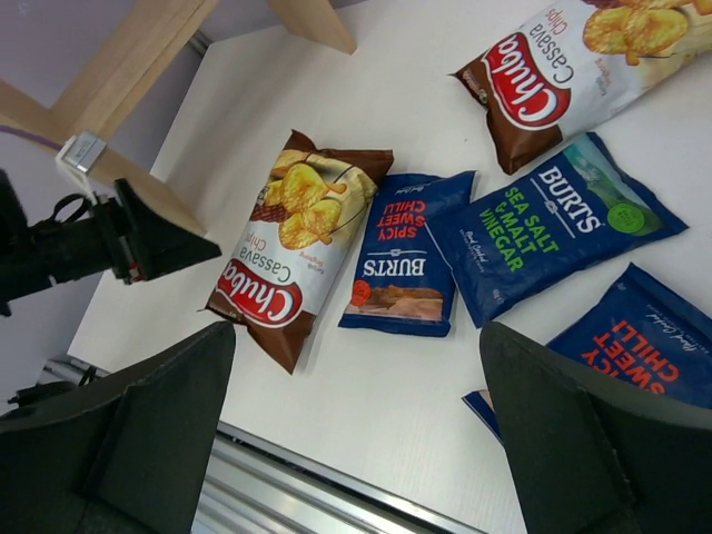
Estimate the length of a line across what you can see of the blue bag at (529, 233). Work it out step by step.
Physical size ≈ 19.1 cm
Edge pixels: (452, 271), (636, 181)
Size in pixels = sqrt((636 - 452)^2 + (271 - 181)^2) = 205 px
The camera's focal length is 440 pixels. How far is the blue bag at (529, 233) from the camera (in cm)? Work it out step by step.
Depth = focal length * physical size / size in pixels = 440 * 19.1 / 205 = 41.0 cm
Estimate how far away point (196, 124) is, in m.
0.854
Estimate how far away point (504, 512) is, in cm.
36.9
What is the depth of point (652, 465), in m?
0.062
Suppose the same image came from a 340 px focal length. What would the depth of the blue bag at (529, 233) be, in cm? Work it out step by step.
Depth = focal length * physical size / size in pixels = 340 * 19.1 / 205 = 31.7 cm
